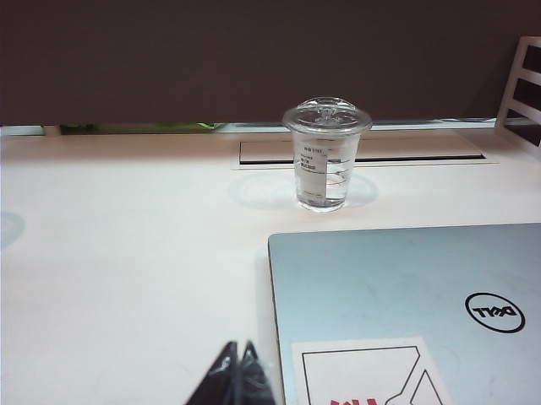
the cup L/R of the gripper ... right
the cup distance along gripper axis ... 31.8 centimeters
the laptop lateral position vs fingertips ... right: 12.1 centimeters
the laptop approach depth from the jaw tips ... 14.8 centimeters
